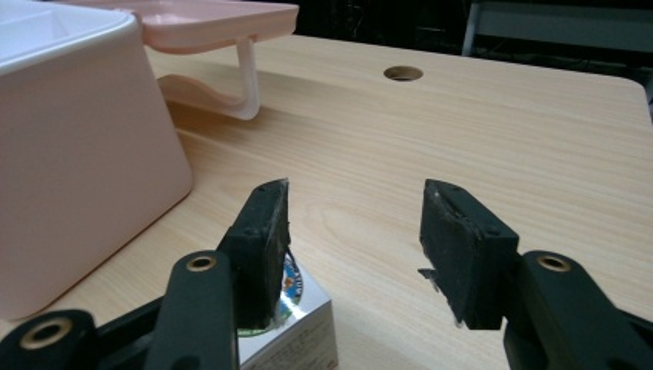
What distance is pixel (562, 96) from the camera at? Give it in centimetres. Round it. 36 cm
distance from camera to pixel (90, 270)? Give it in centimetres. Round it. 22 cm
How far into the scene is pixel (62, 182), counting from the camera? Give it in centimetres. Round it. 19 cm
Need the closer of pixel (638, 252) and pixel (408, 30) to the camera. pixel (638, 252)
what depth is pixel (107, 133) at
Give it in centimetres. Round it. 20 cm
